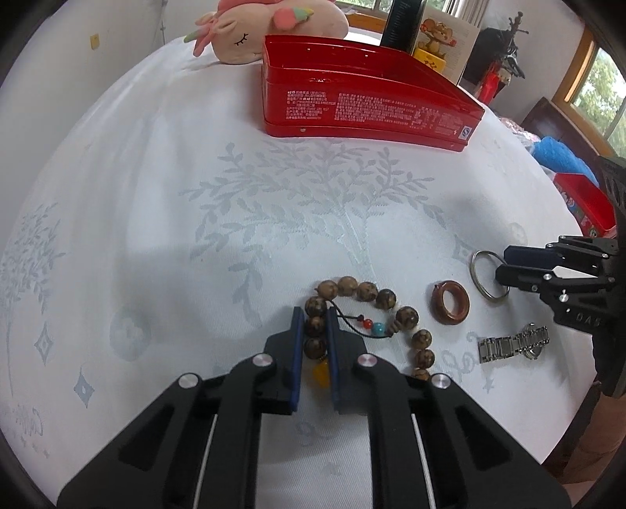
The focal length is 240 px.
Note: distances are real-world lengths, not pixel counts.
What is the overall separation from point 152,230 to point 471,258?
0.780 ft

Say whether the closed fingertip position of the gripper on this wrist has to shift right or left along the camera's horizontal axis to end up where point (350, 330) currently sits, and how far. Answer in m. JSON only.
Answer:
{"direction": "right", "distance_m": 0.020}

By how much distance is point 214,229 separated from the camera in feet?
0.473

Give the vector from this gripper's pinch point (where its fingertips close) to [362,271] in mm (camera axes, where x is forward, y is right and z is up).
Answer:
(12, 29, 26)

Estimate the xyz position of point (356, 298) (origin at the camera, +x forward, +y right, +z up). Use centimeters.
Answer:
(13.3, 2.4, -2.3)

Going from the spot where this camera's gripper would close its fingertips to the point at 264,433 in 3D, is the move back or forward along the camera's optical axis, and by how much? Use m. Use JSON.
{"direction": "back", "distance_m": 0.038}

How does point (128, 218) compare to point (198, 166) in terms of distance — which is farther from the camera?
point (198, 166)

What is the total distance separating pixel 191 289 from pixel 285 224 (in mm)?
71

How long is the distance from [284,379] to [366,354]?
29mm

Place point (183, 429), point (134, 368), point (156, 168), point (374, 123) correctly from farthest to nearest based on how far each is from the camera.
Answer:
point (374, 123)
point (156, 168)
point (134, 368)
point (183, 429)

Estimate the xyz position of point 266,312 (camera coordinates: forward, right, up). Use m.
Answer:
(0.124, -0.025, -0.029)

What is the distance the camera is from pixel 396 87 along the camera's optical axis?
167 mm

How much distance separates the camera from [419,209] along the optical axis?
0.581ft

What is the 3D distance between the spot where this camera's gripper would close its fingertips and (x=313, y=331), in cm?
1.6

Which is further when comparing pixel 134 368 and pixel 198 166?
pixel 198 166

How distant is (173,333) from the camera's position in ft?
0.363

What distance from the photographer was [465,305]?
13.3 centimetres

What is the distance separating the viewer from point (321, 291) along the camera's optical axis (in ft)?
0.423

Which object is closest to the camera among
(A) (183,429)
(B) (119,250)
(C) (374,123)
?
(A) (183,429)

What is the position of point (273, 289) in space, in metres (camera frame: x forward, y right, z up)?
(0.131, -0.022, -0.018)

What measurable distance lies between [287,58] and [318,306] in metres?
0.390

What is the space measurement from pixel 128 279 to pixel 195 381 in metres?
0.102

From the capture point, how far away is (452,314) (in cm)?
12.8

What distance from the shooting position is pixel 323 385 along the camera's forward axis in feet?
0.349

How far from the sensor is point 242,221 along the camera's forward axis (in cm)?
15.0

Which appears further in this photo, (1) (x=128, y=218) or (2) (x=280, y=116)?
(2) (x=280, y=116)

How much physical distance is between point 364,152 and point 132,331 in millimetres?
229
